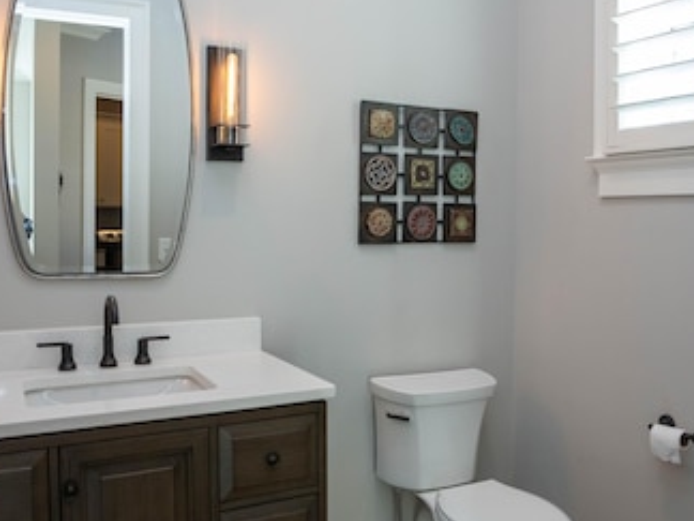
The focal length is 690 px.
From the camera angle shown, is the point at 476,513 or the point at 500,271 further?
the point at 500,271

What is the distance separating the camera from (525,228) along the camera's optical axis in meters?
2.74

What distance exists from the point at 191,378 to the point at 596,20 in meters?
1.81

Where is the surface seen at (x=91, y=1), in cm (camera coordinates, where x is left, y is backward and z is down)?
(76, -207, -77)

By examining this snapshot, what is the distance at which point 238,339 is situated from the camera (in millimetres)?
2291

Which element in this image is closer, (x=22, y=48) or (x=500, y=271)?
(x=22, y=48)

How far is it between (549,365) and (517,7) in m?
1.44

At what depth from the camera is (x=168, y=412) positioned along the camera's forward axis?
1.68 meters

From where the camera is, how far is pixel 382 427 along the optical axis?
2.47 metres

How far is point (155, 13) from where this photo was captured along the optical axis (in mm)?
2142

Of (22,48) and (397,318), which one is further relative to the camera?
(397,318)

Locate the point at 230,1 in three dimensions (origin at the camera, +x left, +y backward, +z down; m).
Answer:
(0.38, -2.25, -0.85)

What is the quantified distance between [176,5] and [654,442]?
2.00 m

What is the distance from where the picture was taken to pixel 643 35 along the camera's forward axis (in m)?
2.19

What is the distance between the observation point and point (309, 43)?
237 centimetres

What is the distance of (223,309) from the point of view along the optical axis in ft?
7.51

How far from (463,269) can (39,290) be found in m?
1.51

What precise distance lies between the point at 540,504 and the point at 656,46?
150 centimetres

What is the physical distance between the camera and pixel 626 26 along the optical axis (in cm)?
225

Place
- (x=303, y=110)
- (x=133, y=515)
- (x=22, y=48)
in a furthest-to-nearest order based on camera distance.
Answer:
(x=303, y=110), (x=22, y=48), (x=133, y=515)

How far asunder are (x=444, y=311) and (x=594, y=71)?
3.41 feet

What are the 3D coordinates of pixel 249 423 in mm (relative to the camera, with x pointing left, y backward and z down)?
(245, -1784, 413)

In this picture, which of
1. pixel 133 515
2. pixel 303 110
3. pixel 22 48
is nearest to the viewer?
pixel 133 515
